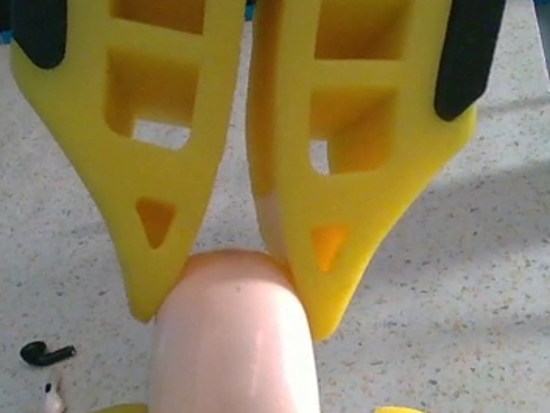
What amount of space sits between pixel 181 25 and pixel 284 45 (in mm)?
18

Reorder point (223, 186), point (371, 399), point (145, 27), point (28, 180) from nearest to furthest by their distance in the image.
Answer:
point (145, 27), point (371, 399), point (223, 186), point (28, 180)

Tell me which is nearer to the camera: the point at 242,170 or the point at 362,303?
the point at 362,303

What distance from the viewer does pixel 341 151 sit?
0.09 meters

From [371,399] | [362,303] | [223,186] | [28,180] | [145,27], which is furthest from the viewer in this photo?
[28,180]

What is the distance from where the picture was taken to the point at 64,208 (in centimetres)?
47.2

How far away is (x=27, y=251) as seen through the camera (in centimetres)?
44.1

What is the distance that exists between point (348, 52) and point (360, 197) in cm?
2.2

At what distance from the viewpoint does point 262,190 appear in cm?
7.9

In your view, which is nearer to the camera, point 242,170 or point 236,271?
point 236,271

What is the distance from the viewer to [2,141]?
1.878ft

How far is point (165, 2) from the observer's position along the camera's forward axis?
0.07m

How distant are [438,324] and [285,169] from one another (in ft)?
0.91

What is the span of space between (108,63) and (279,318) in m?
0.04

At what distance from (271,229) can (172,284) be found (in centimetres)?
1.5

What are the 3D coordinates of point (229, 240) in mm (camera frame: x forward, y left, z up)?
(409, 31, -23)

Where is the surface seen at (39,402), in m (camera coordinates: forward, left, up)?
(0.332, 0.132, -0.110)

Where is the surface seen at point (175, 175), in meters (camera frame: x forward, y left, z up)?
(0.072, 0.012, 0.004)

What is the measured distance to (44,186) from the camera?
50.1 centimetres

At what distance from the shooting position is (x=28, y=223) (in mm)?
465

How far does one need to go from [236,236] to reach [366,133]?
0.33 metres

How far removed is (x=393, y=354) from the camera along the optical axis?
1.047 ft

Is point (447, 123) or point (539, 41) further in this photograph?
point (539, 41)
